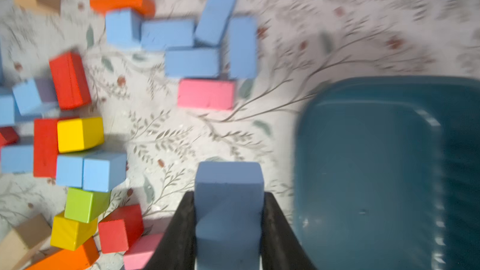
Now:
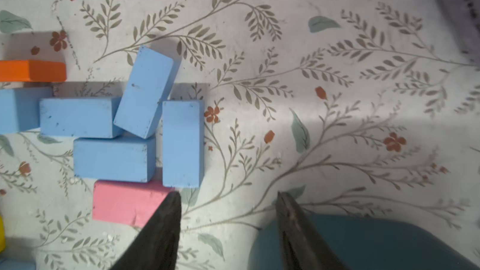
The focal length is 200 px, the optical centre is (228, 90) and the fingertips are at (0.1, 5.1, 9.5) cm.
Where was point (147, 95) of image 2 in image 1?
[218, 15]
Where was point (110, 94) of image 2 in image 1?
[190, 18]
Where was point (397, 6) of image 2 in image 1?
out of view
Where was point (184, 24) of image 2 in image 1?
out of view
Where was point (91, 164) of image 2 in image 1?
[178, 66]
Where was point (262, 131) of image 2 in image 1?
[298, 41]
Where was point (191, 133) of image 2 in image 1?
[249, 39]
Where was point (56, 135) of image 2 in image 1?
[151, 48]
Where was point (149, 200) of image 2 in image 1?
[220, 88]
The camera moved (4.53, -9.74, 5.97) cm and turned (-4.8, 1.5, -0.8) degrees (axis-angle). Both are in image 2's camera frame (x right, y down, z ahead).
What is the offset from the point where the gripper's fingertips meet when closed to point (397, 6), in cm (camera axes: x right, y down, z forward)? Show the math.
Same point in image 1: out of view, so can't triangulate
Depth by eye: about 14.6 cm
Right of the camera: about 12.4 cm
Down from the camera: about -5.8 cm
Offset = (right, down, depth) - fingertips = (12.4, -5.8, 14.6) - (0.1, 5.1, 9.5) = (12.3, -10.9, 5.1) cm
Between the fingers? no
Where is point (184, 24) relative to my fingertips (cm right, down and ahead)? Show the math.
Same point in image 1: out of view, so can't triangulate
Depth by eye: about 16.0 cm
Right of the camera: about -3.6 cm
Down from the camera: about -4.9 cm
Offset = (right, down, depth) - fingertips = (-3.6, -4.9, 16.0) - (0.1, 5.1, 9.5) = (-3.7, -10.0, 6.5) cm
Between the fingers? no
